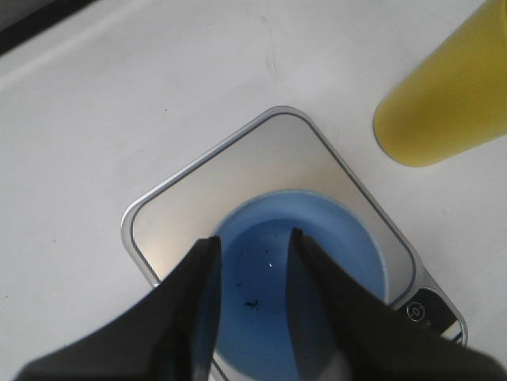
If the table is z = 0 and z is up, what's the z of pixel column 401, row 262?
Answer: Its height is 0.036 m.
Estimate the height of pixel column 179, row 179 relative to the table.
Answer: It's 0.038 m up.
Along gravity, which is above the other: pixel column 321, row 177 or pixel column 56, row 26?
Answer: Pixel column 321, row 177 is higher.
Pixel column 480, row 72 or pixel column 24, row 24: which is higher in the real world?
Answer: Pixel column 480, row 72 is higher.
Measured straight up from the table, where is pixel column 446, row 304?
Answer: It's 0.021 m up.
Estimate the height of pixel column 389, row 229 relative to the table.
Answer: Its height is 0.037 m.
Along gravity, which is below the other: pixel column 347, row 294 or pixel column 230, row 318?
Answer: It's pixel column 230, row 318.
